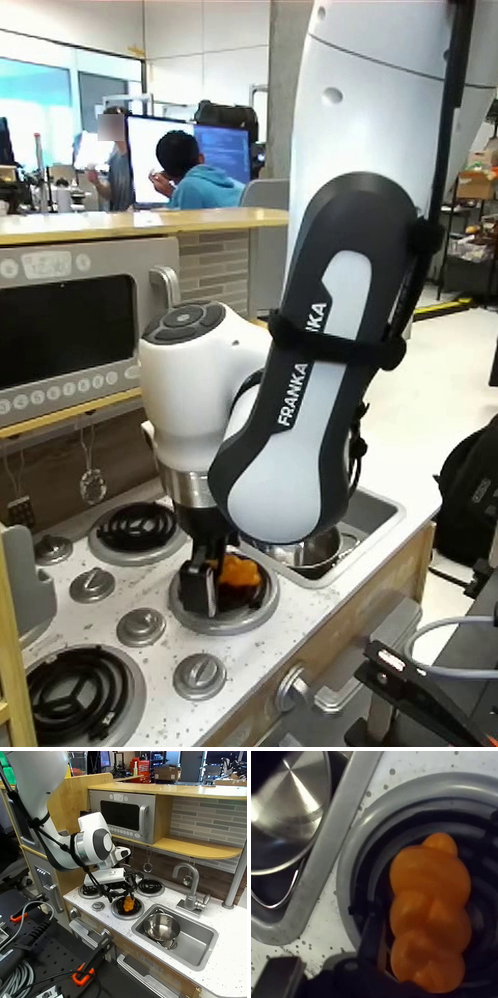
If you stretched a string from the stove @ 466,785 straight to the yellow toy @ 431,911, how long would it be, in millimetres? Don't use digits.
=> sixty-five millimetres
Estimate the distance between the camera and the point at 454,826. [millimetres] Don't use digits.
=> one hundred eighty-two millimetres
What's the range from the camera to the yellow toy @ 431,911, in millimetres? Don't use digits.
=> one hundred sixty-four millimetres
